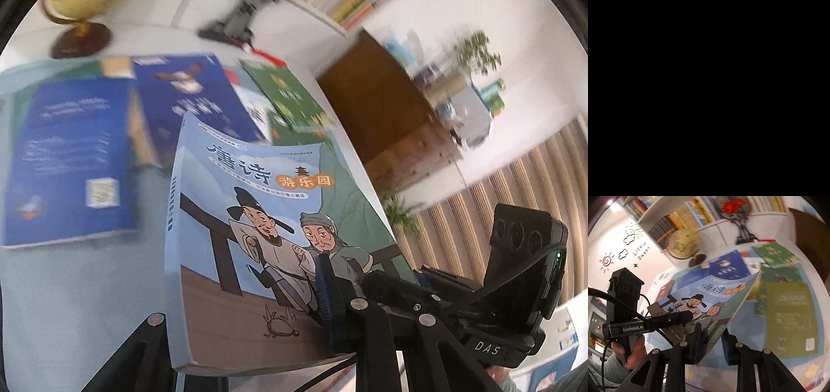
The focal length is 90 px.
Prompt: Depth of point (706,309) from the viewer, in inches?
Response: 5.8

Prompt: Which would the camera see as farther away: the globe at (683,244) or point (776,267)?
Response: globe at (683,244)

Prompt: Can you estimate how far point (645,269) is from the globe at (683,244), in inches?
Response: 62.7

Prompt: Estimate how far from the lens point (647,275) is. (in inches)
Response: 58.9

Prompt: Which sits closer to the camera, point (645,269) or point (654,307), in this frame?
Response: point (654,307)

